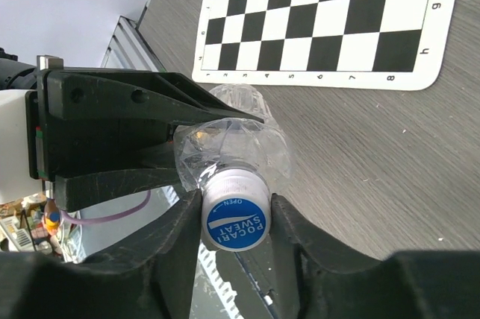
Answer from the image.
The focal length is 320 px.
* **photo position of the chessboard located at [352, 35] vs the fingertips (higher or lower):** higher
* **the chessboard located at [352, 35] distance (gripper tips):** 25 centimeters
